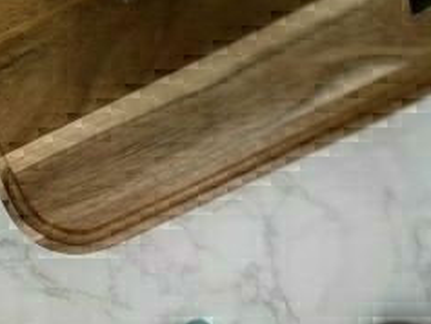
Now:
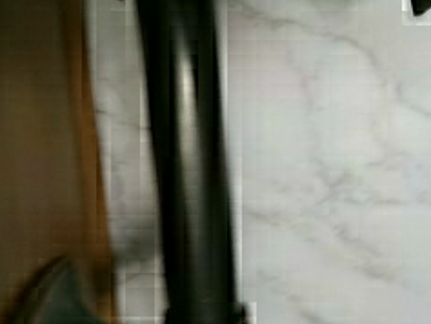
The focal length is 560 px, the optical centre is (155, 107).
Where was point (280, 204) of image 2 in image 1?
out of view
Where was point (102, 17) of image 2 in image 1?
out of view
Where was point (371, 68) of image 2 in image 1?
out of view
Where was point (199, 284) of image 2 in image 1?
out of view
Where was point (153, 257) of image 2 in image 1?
out of view
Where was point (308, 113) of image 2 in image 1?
out of view
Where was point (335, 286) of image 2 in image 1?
out of view
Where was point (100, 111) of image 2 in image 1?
out of view
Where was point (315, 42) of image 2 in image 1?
out of view
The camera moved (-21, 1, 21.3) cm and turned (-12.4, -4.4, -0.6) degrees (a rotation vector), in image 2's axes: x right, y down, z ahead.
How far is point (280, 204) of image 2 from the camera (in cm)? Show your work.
Same point in image 1: out of view, so can't triangulate
Depth ≈ 23.1 cm
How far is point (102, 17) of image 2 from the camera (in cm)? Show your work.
Same point in image 1: out of view, so can't triangulate
Depth ≈ 23.1 cm
